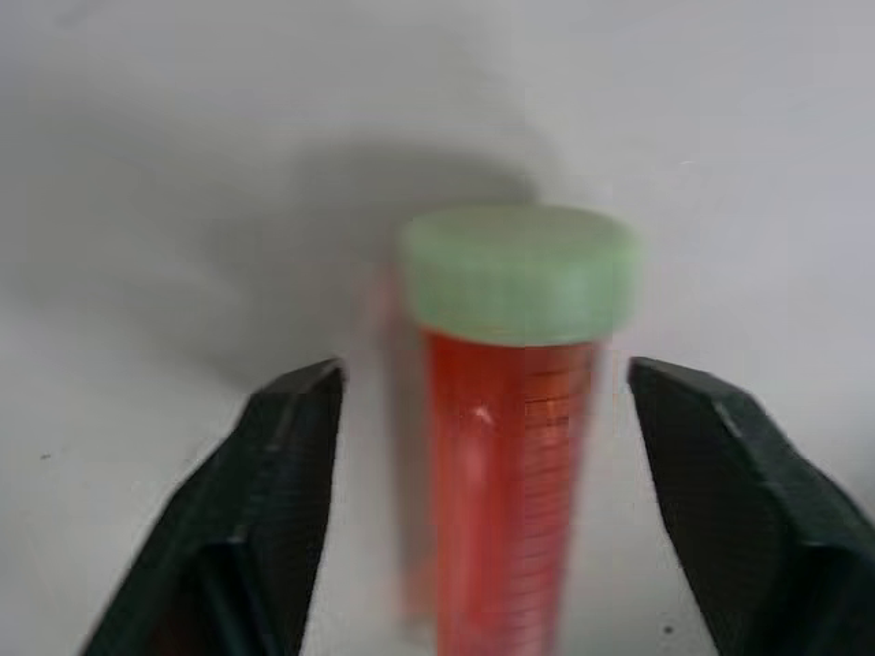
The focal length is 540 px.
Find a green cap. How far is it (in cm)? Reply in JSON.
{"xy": [496, 274], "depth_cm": 7.5}
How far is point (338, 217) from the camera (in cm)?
9.1
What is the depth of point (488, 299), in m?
0.076
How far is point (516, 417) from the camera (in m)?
0.089
